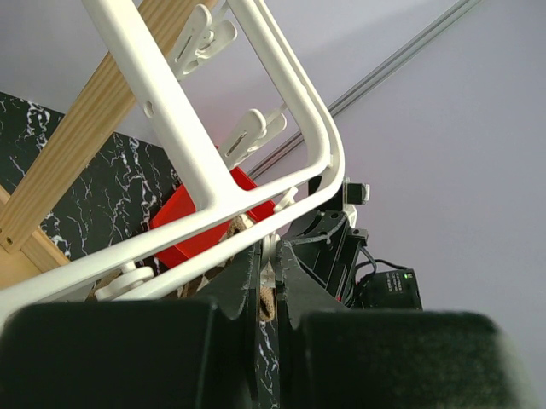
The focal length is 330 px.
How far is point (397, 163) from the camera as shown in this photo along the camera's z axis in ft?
2.983

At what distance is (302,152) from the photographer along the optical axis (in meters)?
1.094

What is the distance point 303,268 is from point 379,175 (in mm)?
877

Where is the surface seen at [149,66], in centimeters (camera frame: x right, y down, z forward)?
(-4.6, -5.2, 12.1)

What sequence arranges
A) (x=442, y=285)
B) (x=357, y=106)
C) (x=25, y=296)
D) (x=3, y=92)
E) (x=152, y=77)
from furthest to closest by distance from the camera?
(x=357, y=106) → (x=442, y=285) → (x=3, y=92) → (x=152, y=77) → (x=25, y=296)

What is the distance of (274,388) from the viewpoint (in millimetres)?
754

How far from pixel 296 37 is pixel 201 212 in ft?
2.543

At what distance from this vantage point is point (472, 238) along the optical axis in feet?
2.554

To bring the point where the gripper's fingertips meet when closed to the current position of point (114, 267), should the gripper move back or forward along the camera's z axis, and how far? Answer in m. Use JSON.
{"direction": "back", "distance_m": 0.058}

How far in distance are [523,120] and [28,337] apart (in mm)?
966

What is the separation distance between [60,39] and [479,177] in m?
0.930

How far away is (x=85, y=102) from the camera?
34.9cm

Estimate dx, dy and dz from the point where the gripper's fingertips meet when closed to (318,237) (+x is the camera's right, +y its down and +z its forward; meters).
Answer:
(0.041, 0.007, 0.143)

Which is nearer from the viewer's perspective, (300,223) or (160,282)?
(160,282)

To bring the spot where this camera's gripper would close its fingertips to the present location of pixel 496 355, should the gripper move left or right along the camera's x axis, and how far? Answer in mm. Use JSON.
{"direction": "right", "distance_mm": 23}

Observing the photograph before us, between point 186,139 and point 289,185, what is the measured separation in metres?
0.049

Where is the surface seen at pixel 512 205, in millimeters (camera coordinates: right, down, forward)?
(538, -4, 743)

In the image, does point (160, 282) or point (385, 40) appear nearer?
point (160, 282)

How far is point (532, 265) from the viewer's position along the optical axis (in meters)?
0.705

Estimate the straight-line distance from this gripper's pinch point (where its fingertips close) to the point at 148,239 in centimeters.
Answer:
6.3

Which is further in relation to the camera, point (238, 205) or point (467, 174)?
point (467, 174)

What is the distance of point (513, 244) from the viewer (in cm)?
73.1

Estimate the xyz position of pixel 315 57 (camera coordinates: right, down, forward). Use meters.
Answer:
(0.104, -0.383, 0.844)

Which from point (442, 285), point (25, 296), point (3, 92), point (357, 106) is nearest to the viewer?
point (25, 296)

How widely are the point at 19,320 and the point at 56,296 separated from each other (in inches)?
2.32

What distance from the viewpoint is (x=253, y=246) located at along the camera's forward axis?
5.08 inches

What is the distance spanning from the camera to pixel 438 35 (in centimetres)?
90.1
